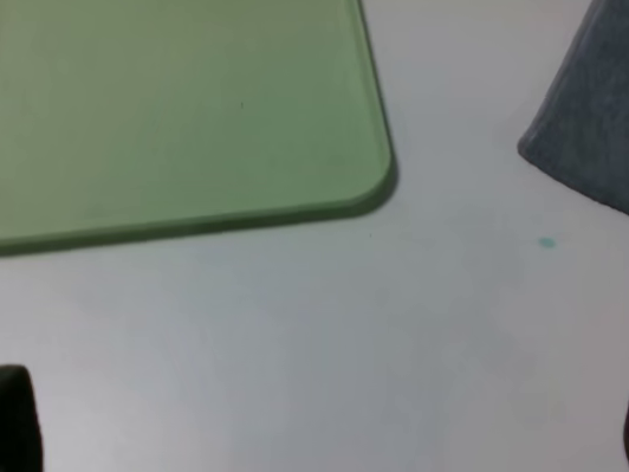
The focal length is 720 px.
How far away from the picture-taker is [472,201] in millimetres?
391

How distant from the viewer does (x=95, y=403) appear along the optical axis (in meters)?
0.340

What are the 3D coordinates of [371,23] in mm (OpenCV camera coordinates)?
(36, -134, 453)

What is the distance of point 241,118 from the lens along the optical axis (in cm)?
41.4

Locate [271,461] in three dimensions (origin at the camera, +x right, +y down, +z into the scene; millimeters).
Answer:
(-20, 102, 327)

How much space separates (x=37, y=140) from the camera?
1.340ft

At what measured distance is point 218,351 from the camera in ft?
1.154

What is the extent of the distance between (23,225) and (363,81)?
0.208 m

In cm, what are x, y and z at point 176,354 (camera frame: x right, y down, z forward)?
(-6.7, 5.8, 35.1)

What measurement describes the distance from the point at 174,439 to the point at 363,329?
0.339 ft

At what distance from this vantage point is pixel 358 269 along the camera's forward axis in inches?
14.66

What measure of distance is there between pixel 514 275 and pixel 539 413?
0.070m

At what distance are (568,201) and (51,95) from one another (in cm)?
30.0

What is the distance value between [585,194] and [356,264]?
0.424 feet

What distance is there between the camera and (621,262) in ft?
1.226

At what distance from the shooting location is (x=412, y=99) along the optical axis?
424 mm

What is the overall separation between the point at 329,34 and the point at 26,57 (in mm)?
186

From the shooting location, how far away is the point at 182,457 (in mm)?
328
